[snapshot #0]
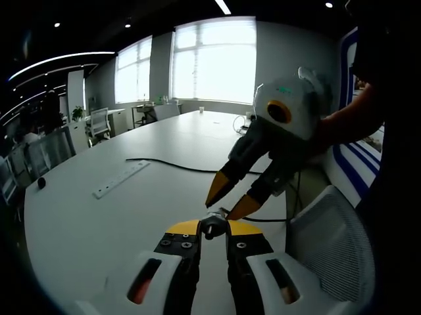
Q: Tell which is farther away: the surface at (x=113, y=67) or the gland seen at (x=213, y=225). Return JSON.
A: {"answer": "surface at (x=113, y=67)"}
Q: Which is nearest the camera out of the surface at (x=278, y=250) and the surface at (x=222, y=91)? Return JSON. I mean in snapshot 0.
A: {"answer": "surface at (x=278, y=250)"}
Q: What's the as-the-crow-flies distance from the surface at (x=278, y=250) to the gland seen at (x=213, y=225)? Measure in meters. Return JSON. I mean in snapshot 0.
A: {"answer_m": 0.26}
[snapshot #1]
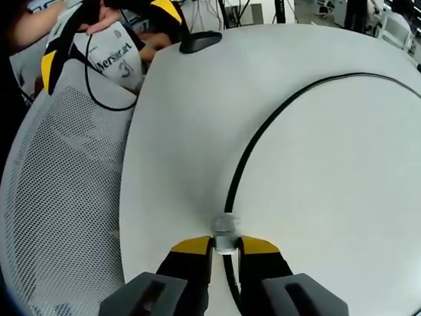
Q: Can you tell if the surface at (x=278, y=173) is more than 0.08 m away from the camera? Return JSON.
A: {"answer": true}
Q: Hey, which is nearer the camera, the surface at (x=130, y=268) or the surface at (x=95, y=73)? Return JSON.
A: {"answer": "surface at (x=130, y=268)"}
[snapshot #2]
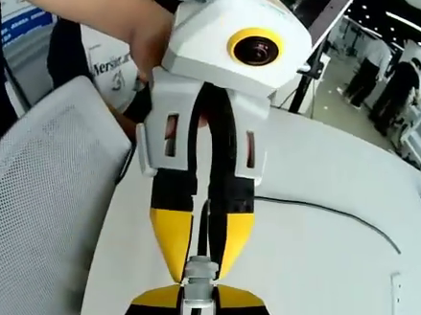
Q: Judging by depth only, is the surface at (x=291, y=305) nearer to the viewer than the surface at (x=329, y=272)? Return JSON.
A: {"answer": true}
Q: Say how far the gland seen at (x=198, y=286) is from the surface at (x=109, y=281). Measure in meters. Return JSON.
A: {"answer_m": 0.18}
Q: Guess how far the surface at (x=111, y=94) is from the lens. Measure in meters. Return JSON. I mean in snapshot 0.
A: {"answer_m": 3.38}
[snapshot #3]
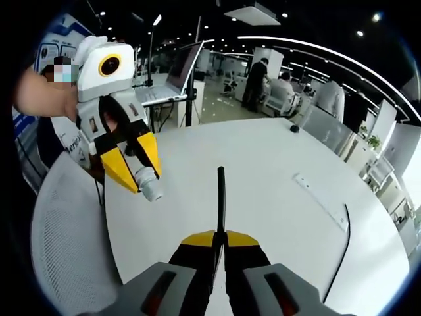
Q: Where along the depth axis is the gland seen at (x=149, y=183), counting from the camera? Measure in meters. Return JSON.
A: {"answer_m": 0.11}
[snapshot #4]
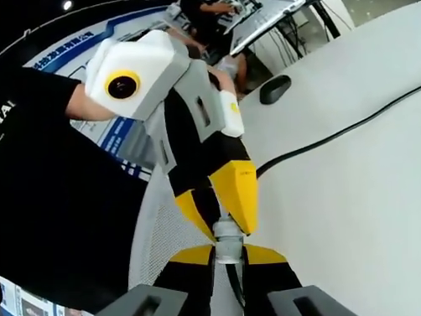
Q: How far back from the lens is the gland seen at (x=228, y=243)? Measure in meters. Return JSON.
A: {"answer_m": 0.10}
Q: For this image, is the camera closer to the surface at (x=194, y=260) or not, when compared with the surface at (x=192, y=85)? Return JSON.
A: {"answer": true}
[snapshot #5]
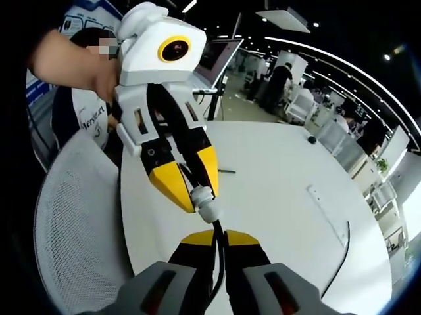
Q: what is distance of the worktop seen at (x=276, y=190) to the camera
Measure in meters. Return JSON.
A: {"answer_m": 0.39}
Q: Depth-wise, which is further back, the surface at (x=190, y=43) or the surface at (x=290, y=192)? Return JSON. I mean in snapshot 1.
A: {"answer": "surface at (x=190, y=43)"}
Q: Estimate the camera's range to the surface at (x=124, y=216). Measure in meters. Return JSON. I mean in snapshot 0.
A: {"answer_m": 0.31}
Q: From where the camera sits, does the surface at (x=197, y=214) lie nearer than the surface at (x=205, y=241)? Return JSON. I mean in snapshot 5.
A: {"answer": false}
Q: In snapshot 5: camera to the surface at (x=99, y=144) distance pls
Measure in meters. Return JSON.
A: {"answer_m": 0.51}
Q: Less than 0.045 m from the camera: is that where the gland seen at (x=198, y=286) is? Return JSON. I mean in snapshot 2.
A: {"answer": false}
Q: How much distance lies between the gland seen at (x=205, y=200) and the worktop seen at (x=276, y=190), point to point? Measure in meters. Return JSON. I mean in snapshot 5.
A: {"answer_m": 0.34}
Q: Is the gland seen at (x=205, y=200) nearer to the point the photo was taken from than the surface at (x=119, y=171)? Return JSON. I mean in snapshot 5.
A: {"answer": true}
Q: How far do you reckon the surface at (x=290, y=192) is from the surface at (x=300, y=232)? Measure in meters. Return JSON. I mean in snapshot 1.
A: {"answer_m": 0.04}
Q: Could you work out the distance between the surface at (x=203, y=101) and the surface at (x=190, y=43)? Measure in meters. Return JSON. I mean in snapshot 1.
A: {"answer_m": 0.19}
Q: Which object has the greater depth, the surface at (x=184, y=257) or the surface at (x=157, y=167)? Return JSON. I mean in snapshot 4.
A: {"answer": "surface at (x=157, y=167)"}
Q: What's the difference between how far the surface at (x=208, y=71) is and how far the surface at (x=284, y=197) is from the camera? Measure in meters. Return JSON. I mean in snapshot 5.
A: {"answer_m": 0.14}
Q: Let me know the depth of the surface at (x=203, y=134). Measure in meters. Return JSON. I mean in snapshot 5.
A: {"answer_m": 0.13}
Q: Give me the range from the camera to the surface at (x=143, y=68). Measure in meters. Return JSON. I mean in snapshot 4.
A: {"answer_m": 0.11}
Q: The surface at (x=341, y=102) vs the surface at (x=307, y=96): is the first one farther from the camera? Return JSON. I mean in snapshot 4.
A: {"answer": false}
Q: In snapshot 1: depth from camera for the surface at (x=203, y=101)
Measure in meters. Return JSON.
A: {"answer_m": 0.20}
